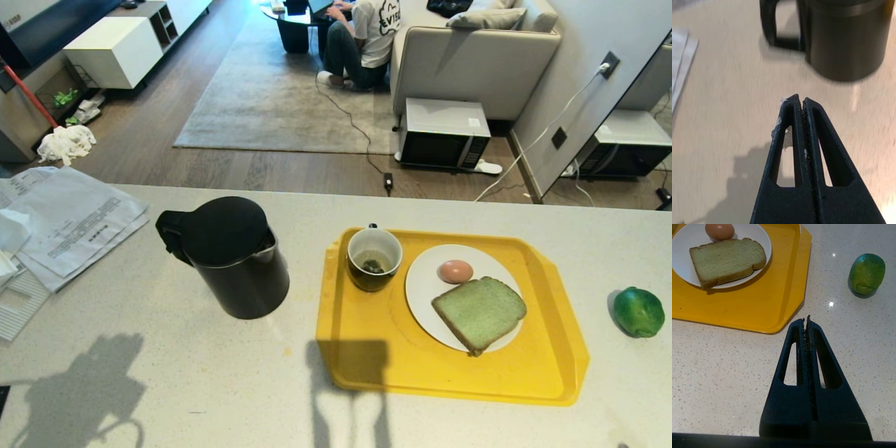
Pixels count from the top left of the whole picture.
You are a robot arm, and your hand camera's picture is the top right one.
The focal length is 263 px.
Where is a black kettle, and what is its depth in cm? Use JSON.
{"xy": [841, 18], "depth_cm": 30.8}
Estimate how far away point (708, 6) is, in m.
0.581
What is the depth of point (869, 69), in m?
0.421
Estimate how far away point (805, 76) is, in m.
0.476
